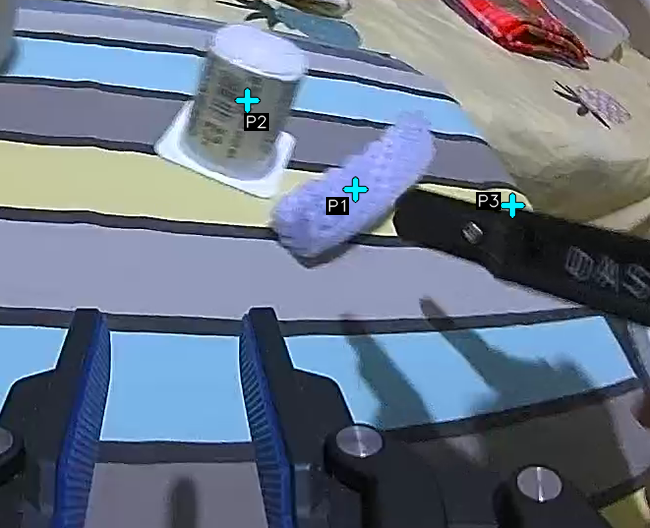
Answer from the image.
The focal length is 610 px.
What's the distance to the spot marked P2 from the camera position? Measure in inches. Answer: 10.3
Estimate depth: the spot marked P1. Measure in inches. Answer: 10.7
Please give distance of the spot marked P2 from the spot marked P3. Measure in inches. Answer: 7.9
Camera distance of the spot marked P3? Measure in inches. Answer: 15.0
